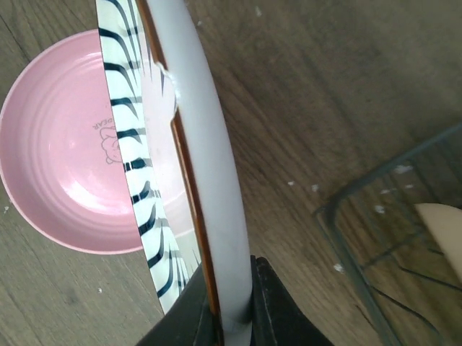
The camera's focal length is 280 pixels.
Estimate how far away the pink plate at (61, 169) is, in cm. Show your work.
Real size ≈ 17.6 cm
Opposite edges: (39, 55), (79, 249)
Apparent size = √((79 − 39)² + (249 − 55)²) = 198 px
Distance from the camera = focal length × real size ÷ apparent size = 280 × 17.6 ÷ 198 = 24.9 cm
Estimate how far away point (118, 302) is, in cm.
26.2
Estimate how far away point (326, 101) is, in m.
0.27
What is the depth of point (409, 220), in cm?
26.2
